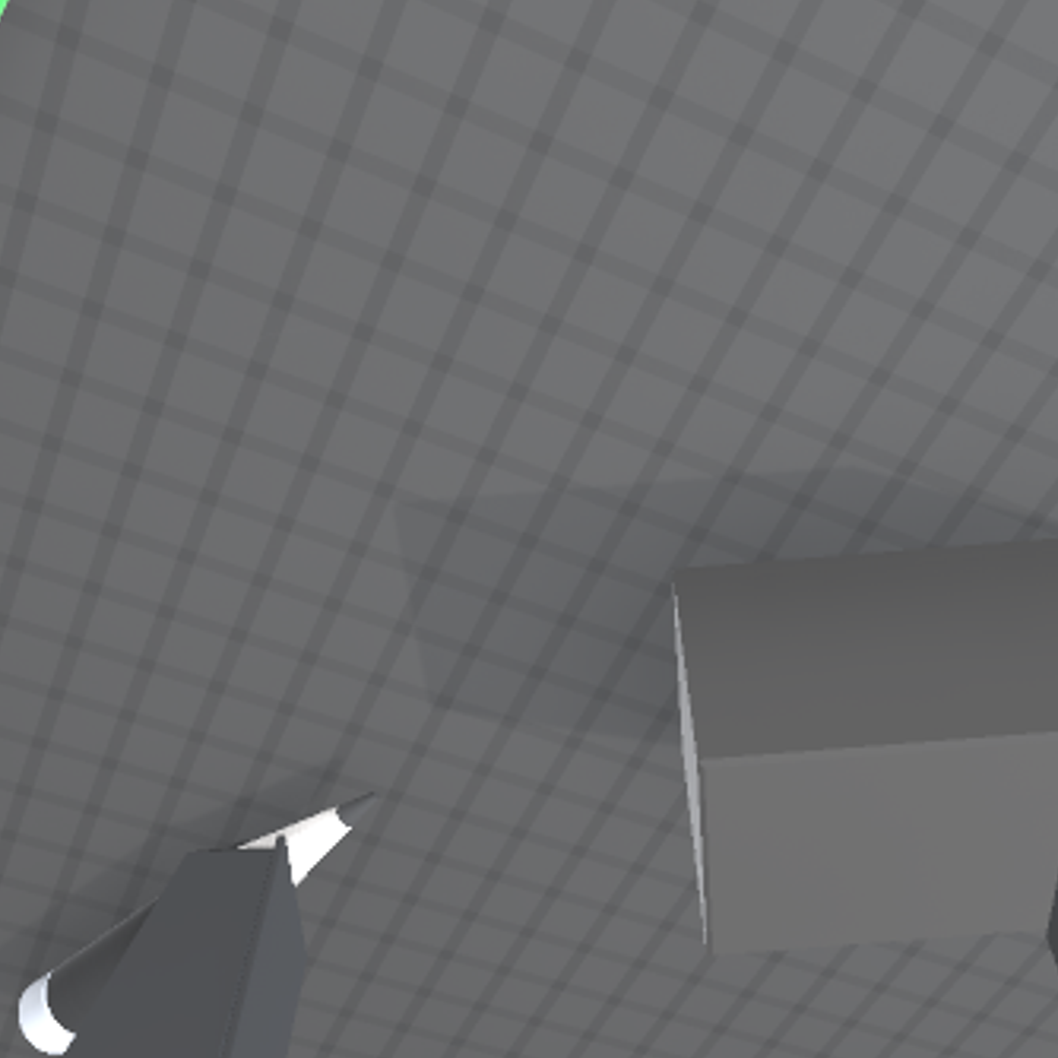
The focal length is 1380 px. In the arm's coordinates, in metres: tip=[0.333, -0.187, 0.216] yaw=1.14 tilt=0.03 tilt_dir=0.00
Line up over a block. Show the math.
Block: at (913, 736)
Going straight down, the gripper lands at: (607, 197)
Offset right in the image ≈ 0.047 m
Offset up in the image ≈ -0.074 m
Image right, in the arm's axes = (cos(yaw), sin(yaw)) = (cos(1.14), sin(1.14)) = (0.418, 0.909)
Image up, in the arm's axes = (-sin(yaw), cos(yaw)) = (-0.909, 0.418)
Move = offset right × image right + offset up × image up = 0.047 × (0.418, 0.909) + (-0.074) × (-0.909, 0.418) = (0.087, 0.012) m
Goal = tip + move = (0.333, -0.187) + (0.087, 0.012) = (0.420, -0.175) m
Length of the move = √(0.087² + 0.012²) = 0.088 m
Lined up already (within 0.02 m)? 0.088 ≥ 0.02, so no
